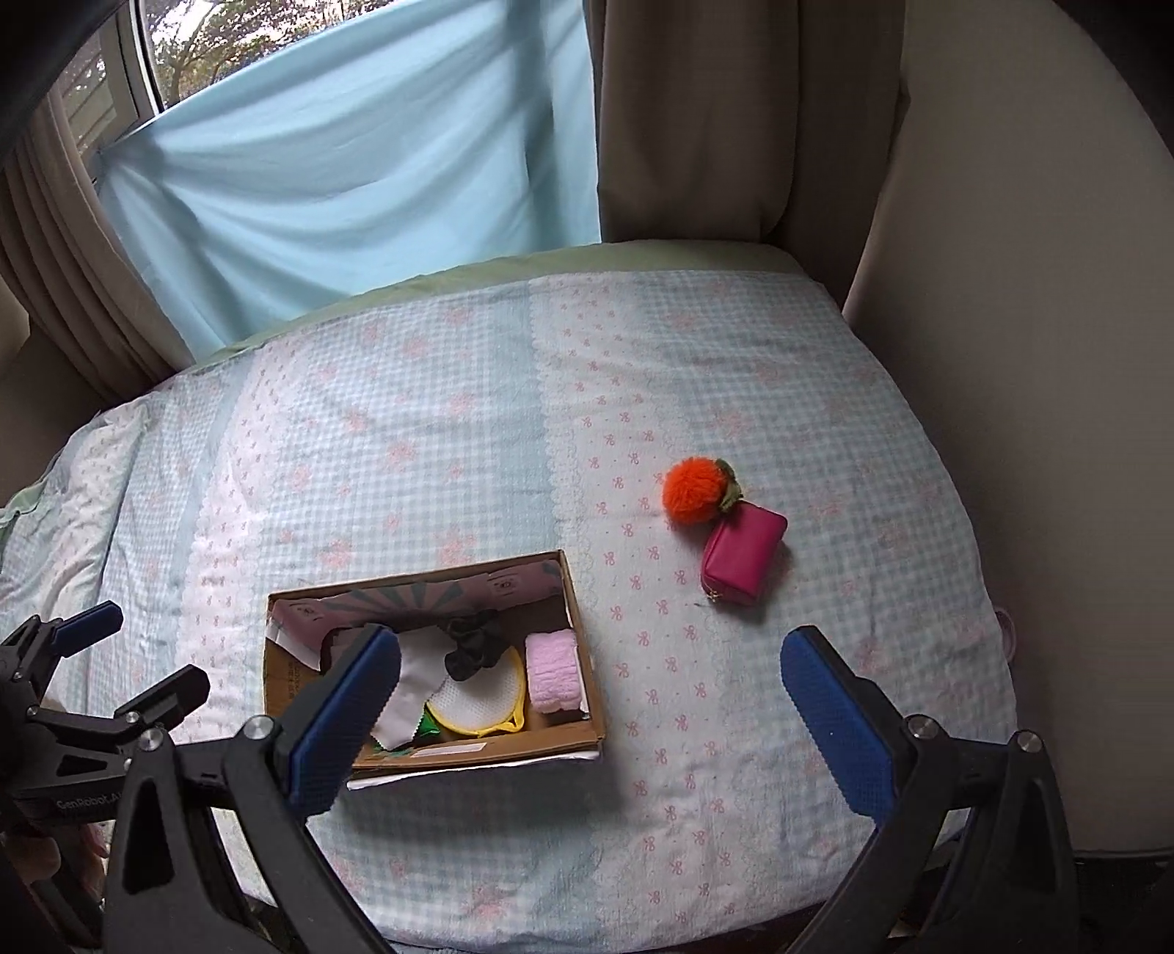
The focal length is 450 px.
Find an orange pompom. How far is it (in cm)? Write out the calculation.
Location: (694, 492)
Endpoints: (662, 507), (734, 473)
Size in pixels = sqrt((734 - 662)^2 + (507 - 473)^2) = 80 px
Real size: about 8.5 cm
Distance = focal length * real size / size in pixels = 450 * 8.5 / 80 = 47.8 cm
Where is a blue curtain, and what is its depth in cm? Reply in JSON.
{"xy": [352, 153], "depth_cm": 65.8}
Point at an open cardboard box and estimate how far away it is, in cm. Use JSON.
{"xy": [571, 617], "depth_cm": 36.1}
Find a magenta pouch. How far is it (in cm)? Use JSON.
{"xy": [742, 553], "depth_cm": 43.6}
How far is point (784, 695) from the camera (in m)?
0.396
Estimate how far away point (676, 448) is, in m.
0.544
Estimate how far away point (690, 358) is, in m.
0.611
